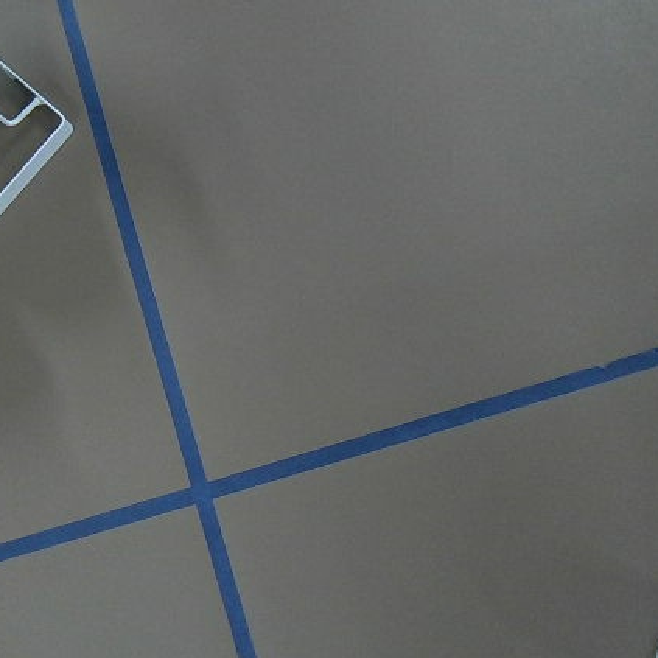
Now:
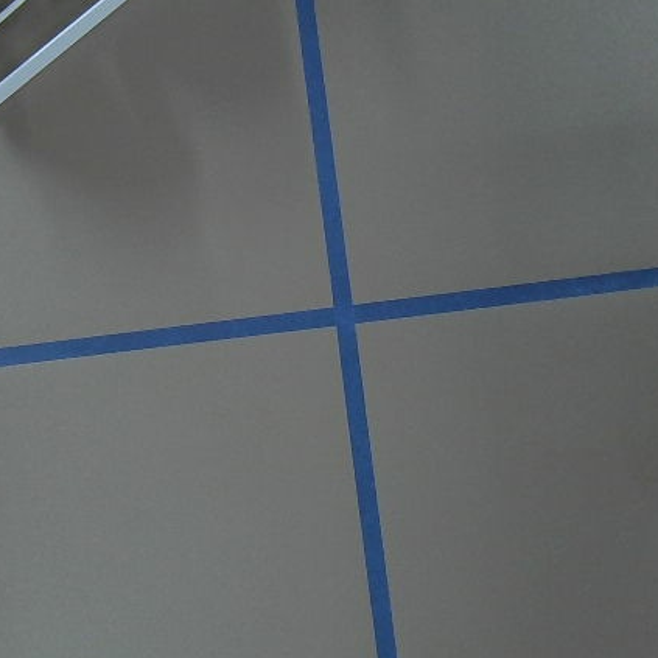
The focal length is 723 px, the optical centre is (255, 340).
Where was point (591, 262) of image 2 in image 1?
[412, 408]
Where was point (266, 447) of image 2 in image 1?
[151, 626]
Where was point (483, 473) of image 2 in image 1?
[349, 620]
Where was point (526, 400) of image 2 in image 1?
[376, 545]
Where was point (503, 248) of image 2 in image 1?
[331, 408]
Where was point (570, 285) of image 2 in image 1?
[396, 432]
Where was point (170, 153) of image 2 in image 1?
[29, 371]
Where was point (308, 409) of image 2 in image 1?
[183, 585]
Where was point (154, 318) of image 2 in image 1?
[35, 522]
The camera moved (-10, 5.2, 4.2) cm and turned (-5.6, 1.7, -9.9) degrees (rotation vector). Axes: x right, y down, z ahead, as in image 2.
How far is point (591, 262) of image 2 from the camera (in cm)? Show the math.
Match in image 1: (412, 408)
Lens distortion: small
With the camera's turn undone = (412, 408) rotated by (5.6, -1.7, 9.9) degrees = (381, 361)
Parallax in x = 381 - 591 = -210 px
Pixels from centre = 381 - 255 = 126 px
Depth = (focal length * move right - pixels from centre * move ahead) / parallax = (723 * (-10) - 126 * 4.2) / (-210) = (-7230 - 529.2) / (-210) = -7759.2 / (-210) = 36.9 cm
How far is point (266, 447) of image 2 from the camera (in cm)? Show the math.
Match in image 1: (151, 626)
Lens distortion: small
With the camera's turn undone = (151, 626) rotated by (5.6, -1.7, 9.9) degrees = (92, 526)
Parallax in x = 92 - 266 = -174 px
Pixels from centre = 92 - 255 = -163 px
Depth = (focal length * move right - pixels from centre * move ahead) / parallax = (723 * (-10) - (-163) * 4.2) / (-174) = (-7230 - (-684.6)) / (-174) = -6545.4 / (-174) = 37.6 cm
